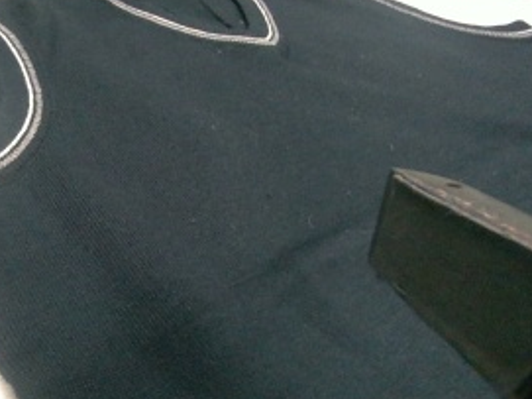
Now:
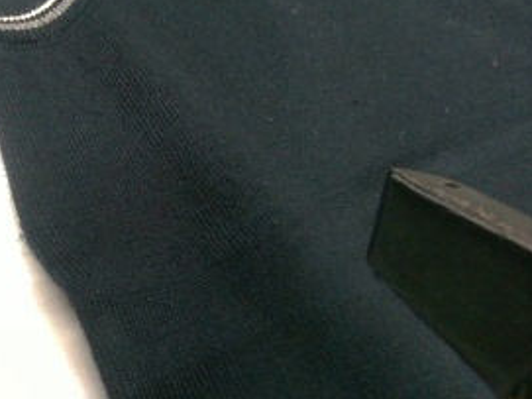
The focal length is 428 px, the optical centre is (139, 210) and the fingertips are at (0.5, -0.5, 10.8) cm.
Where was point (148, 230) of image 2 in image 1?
[87, 327]
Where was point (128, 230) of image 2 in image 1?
[70, 329]
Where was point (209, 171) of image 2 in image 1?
[135, 272]
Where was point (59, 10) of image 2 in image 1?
[15, 154]
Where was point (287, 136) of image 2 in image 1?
[208, 233]
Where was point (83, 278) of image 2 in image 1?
[26, 373]
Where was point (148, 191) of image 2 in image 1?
[87, 294]
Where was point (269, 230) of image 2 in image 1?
[184, 316]
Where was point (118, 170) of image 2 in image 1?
[63, 278]
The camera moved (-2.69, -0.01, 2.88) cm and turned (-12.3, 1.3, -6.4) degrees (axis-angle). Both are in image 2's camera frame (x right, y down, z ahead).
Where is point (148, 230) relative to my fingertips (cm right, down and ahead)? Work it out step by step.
In image 1: (87, 327)
Lens distortion: small
Corrected for the turn = (87, 327) rotated by (12.3, -1.3, 6.4) degrees = (72, 226)
Shift in x = 72 - 148 = -76 px
Pixels from centre = 72 - 139 = -67 px
Depth = (focal length * move right - pixels from centre * move ahead) / shift = (428 * (-2.69) - (-67) * 2.88) / (-76) = (-1151.32 - (-192.96)) / (-76) = -958.36 / (-76) = 12.6 cm
Right of the camera = (x - centre x) * depth / focal length = (148 - 139) * 12.6 / 428 = 0.3 cm
Down from the camera = (y - centre y) * depth / focal length = (230 - 210) * 12.6 / 428 = 0.6 cm
Offset = (right, down, depth) - fingertips = (0.3, 0.6, 12.6) - (0.5, -0.5, 10.8) = (-0.2, 1.1, 1.8) cm
Is that point where the fingertips would close? maybe
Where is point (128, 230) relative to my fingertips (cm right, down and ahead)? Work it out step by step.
In image 1: (70, 329)
Lens distortion: small
Corrected for the turn = (70, 329) rotated by (12.3, -1.3, 6.4) degrees = (55, 226)
Shift in x = 55 - 128 = -73 px
Pixels from centre = 55 - 139 = -84 px
Depth = (focal length * move right - pixels from centre * move ahead) / shift = (428 * (-2.69) - (-84) * 2.88) / (-73) = (-1151.32 - (-241.92)) / (-73) = -909.4 / (-73) = 12.5 cm
Right of the camera = (x - centre x) * depth / focal length = (128 - 139) * 12.5 / 428 = -0.3 cm
Down from the camera = (y - centre y) * depth / focal length = (230 - 210) * 12.5 / 428 = 0.6 cm
Offset = (right, down, depth) - fingertips = (-0.3, 0.6, 12.5) - (0.5, -0.5, 10.8) = (-0.8, 1.1, 1.7) cm
Is that point where the fingertips would close? maybe
